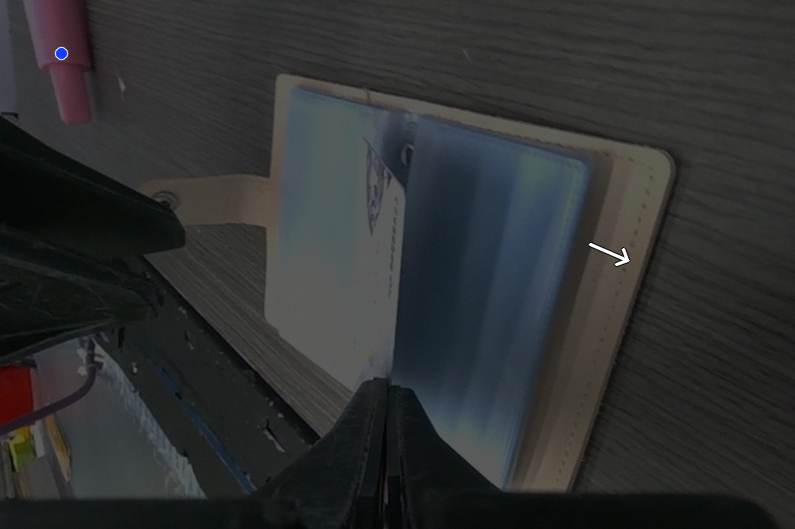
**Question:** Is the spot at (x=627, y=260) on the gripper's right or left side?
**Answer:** I'd say right.

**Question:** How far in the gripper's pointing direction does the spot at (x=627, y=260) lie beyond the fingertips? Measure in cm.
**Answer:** About 1.3 cm.

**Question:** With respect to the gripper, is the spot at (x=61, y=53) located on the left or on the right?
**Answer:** Going by the photo, left.

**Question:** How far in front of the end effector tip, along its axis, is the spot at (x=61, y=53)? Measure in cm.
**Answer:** 29.5 cm in the pointing direction.

